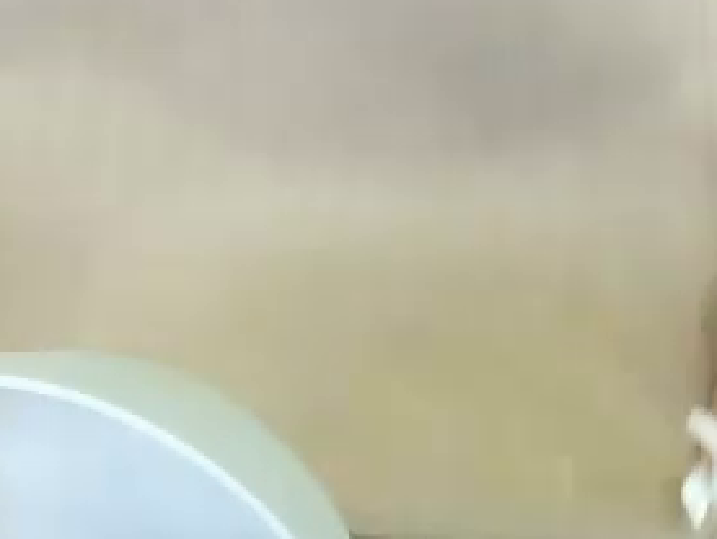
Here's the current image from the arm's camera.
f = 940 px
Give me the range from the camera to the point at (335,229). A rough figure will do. Approximately 0.40 m.
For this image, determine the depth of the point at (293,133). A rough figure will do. Approximately 0.41 m.
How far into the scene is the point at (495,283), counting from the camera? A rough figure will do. Approximately 0.39 m.
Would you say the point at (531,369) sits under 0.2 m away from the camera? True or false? False.
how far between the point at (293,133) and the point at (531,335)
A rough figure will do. Approximately 0.13 m.
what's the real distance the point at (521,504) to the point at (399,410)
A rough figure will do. Approximately 0.06 m.
